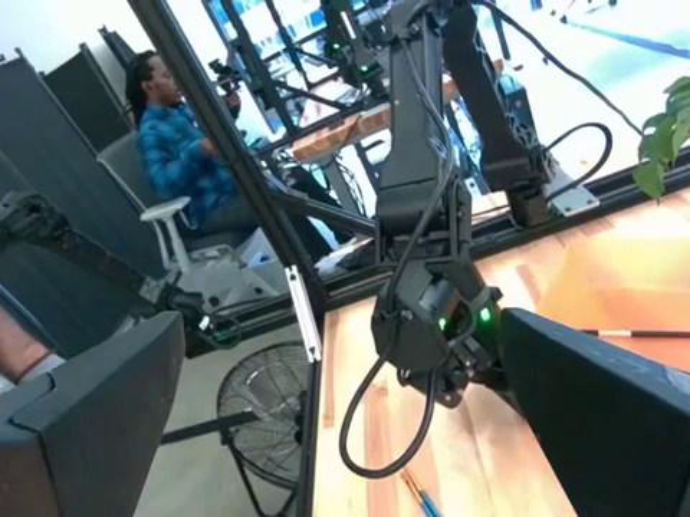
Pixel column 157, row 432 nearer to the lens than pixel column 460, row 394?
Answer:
yes
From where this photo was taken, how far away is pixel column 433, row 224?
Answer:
~16.2in
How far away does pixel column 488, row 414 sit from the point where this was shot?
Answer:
~20.4in
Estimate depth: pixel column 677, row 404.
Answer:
~2.7in
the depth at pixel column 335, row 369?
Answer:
~26.5in
